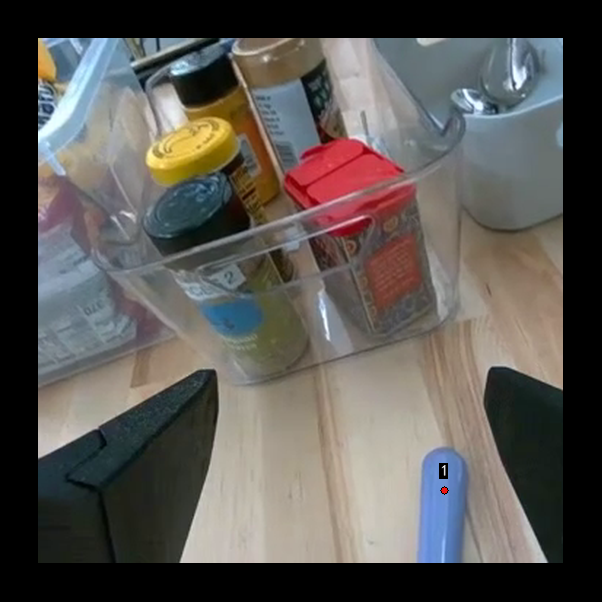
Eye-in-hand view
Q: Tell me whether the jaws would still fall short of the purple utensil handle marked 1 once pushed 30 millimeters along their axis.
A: yes
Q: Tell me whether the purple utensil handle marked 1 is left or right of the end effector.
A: right
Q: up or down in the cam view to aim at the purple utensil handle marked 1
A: down
